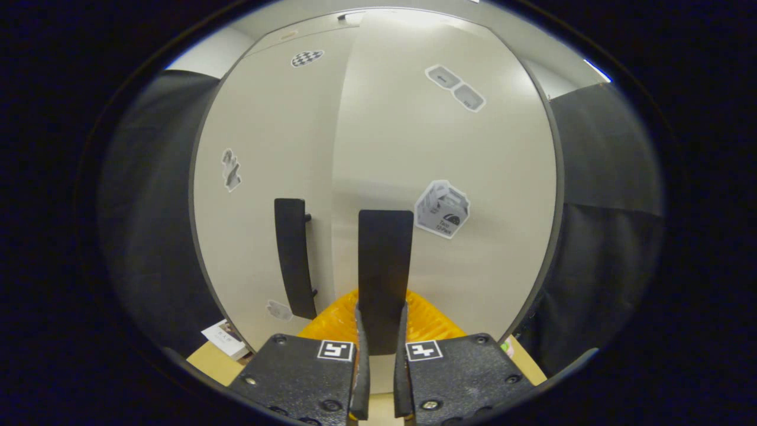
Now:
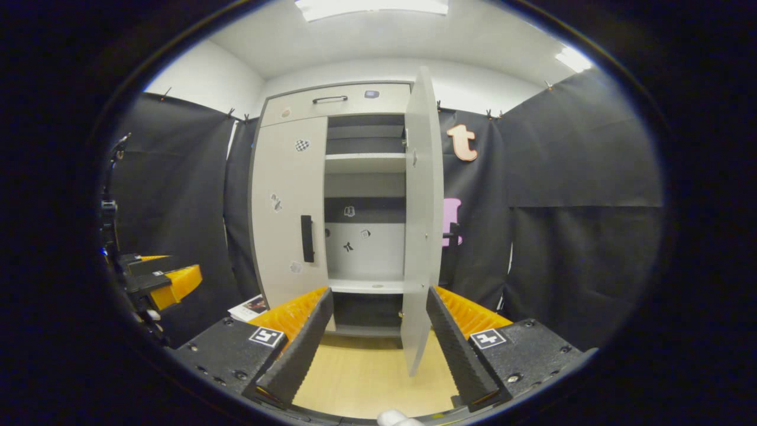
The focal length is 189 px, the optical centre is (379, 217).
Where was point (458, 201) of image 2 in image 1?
hidden
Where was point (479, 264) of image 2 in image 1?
hidden
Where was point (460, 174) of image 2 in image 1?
hidden
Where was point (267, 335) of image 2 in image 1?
on the gripper
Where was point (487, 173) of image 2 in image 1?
hidden
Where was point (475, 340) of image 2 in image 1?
on the gripper
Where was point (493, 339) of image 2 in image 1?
on the gripper
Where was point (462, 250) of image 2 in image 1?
hidden
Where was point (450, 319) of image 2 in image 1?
on the gripper
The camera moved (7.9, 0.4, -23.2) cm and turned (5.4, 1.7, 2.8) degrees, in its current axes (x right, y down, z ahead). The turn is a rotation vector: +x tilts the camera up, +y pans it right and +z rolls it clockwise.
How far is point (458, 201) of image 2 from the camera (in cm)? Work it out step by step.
In image 1: hidden, so can't triangulate
Estimated depth ≈ 106.0 cm
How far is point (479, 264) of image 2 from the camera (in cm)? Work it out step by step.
In image 1: hidden, so can't triangulate
Estimated depth ≈ 104.6 cm
